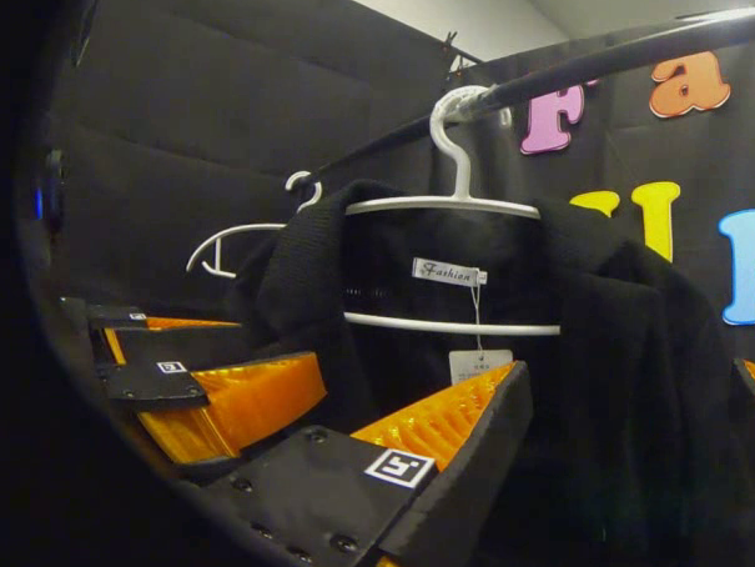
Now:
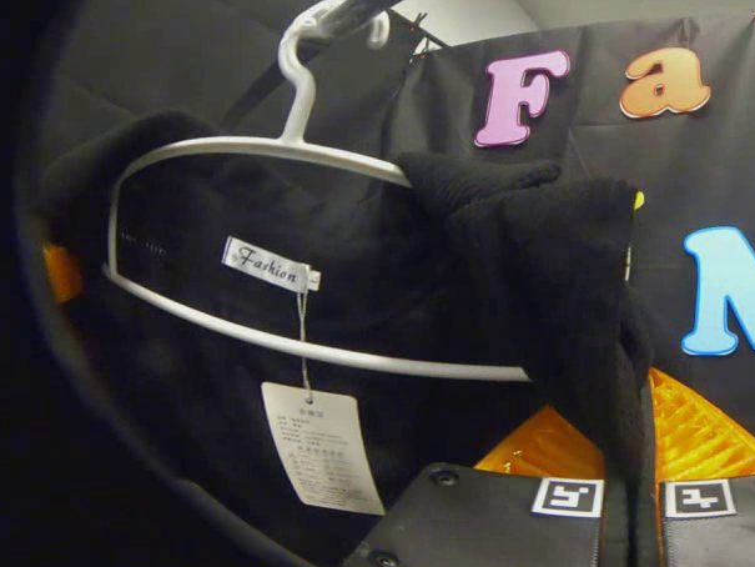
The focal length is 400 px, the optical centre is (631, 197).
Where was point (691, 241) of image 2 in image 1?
[725, 224]
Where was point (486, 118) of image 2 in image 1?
[529, 127]
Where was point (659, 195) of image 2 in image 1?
[693, 186]
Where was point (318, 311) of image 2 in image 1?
[488, 296]
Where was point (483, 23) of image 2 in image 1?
[504, 30]
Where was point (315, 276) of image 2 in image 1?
[483, 274]
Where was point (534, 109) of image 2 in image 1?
[572, 116]
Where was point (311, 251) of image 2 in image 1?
[476, 258]
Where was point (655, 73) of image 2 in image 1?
[679, 74]
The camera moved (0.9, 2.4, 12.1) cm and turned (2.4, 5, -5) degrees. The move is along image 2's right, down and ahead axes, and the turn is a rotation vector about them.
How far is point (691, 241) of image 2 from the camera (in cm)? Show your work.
Same point in image 1: (725, 224)
Lens distortion: small
Without the rotation = (725, 224) rotated by (-2.4, -5, 5) degrees = (686, 247)
Parallax in y = 247 - 241 = 6 px, too small to triangulate
Depth by eye ≈ 79.8 cm
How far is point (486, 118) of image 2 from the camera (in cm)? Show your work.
Same point in image 1: (529, 127)
Lens distortion: too large to triangulate
Depth by eye ≈ 105.6 cm
